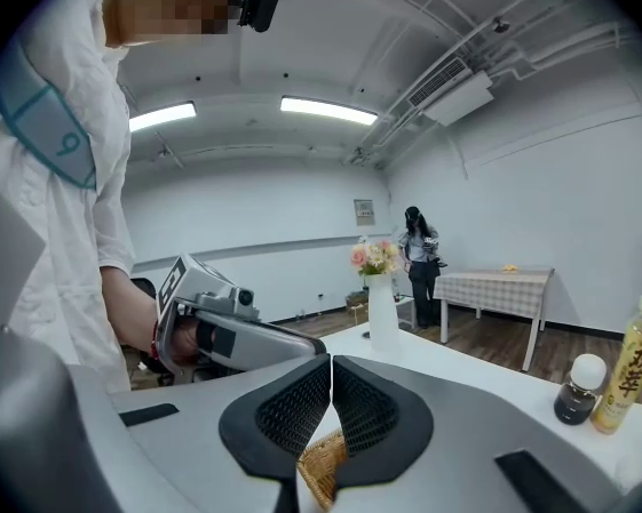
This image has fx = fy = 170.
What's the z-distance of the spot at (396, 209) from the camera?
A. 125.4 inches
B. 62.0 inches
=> A.
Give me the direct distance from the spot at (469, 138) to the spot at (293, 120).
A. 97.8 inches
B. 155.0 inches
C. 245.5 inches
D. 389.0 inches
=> A.
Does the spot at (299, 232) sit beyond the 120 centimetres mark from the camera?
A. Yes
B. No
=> A.
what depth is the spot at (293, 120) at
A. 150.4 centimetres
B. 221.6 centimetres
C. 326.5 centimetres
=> B.
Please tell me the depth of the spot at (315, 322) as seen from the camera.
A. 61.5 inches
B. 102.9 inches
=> B.
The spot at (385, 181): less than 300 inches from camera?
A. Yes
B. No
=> A.
